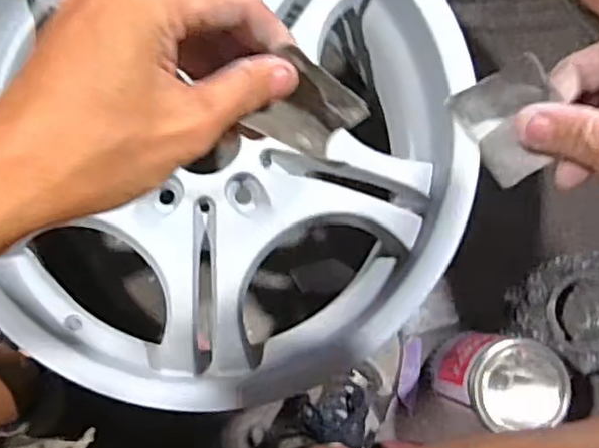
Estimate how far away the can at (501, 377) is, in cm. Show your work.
Endpoints: (431, 382), (571, 382)
Real span ≈ 15.3 cm
Span in the image = 571 - 431 = 140 px
Focal length ≈ 640 px
Distance = focal length × real span / span in the image = 640 × 15.3 / 140 = 69.9 cm
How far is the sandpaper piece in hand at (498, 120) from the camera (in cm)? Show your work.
Endpoints: (489, 74), (545, 167)
Real span ≈ 4.8 cm
Span in the image = √((545 - 489)² + (167 - 74)²) = 109 px
Distance = focal length × real span / span in the image = 640 × 4.8 / 109 = 28.2 cm
